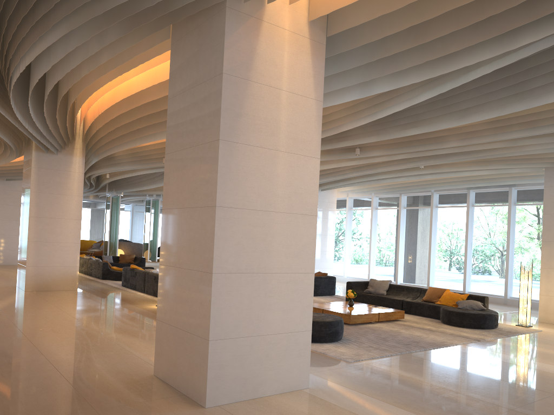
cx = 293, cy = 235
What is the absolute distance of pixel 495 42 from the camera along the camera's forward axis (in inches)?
185

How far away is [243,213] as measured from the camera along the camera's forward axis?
465cm

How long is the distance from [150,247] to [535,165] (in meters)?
19.3

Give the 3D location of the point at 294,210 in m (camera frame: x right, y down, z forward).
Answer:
(0.01, -0.26, 5.03)

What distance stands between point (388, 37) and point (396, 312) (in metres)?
6.15

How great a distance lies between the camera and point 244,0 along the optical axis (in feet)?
15.0

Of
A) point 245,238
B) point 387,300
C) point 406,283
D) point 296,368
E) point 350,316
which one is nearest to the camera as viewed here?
point 245,238

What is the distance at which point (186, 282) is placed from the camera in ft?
16.0

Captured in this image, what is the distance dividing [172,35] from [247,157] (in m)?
1.93

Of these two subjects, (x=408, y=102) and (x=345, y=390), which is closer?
(x=345, y=390)

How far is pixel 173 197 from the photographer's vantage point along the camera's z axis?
5.22 metres

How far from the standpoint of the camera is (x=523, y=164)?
10799 mm

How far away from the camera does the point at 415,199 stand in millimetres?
17277

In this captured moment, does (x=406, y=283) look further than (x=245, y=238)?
Yes

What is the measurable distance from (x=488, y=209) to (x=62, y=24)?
1335 cm

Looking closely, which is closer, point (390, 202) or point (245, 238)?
point (245, 238)

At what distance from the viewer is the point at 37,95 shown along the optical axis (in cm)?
917

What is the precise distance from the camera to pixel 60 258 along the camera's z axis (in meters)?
12.5

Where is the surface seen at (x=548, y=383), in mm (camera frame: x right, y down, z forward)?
(3111, 1815, 5847)

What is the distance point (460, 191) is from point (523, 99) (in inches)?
383

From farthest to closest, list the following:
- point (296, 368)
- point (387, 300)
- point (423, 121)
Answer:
point (387, 300), point (423, 121), point (296, 368)

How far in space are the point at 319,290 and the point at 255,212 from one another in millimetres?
9480

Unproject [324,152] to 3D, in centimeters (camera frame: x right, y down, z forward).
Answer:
(70, -189, 1090)
